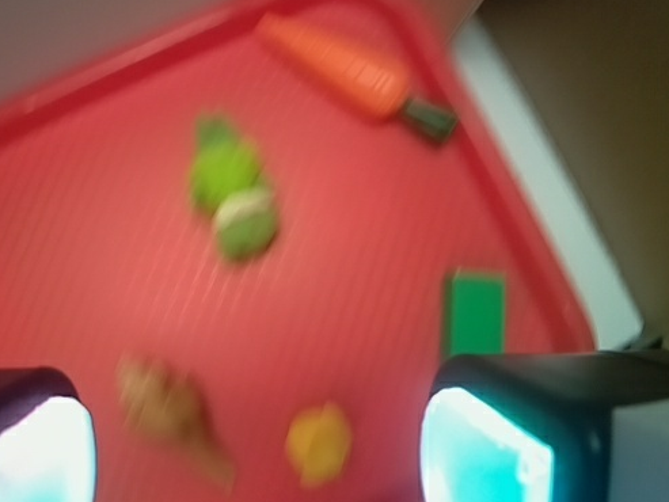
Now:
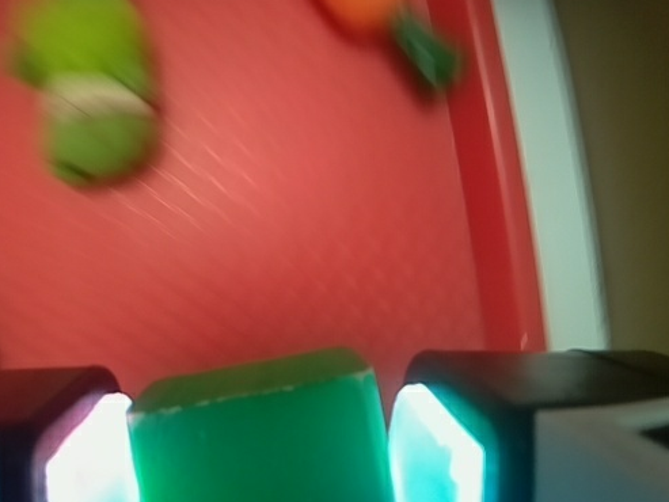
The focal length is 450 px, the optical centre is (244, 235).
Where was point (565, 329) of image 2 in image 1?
[579, 264]
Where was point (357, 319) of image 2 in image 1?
[437, 297]
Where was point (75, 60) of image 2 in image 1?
[229, 189]
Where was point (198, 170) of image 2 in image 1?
[308, 231]
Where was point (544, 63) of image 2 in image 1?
[504, 96]
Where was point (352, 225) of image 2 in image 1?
[414, 238]
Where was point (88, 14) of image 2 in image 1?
[228, 161]
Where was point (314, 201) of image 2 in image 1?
[385, 230]
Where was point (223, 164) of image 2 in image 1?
[322, 224]
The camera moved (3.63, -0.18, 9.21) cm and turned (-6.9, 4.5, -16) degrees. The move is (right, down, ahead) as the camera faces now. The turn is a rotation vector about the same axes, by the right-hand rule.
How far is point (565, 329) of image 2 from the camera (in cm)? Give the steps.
Match in image 1: (579, 264)
Lens distortion: too large to triangulate
Estimated depth ≈ 17.6 cm
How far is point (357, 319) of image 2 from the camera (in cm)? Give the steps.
Match in image 1: (437, 297)
Lens distortion: small
Without the rotation = (437, 297) rotated by (6.9, -4.5, 16) degrees = (378, 286)
Disparity in y = 286 − 319 = -33 px
Pixels from centre = 286 − 235 = 51 px
Depth = (focal length × move down − pixels from centre × move ahead) ÷ disparity = (450 × (-0.18) − 51 × 9.21) ÷ (-33) = (-81 − 469.71) ÷ (-33) = -550.71 ÷ (-33) = 16.7 cm
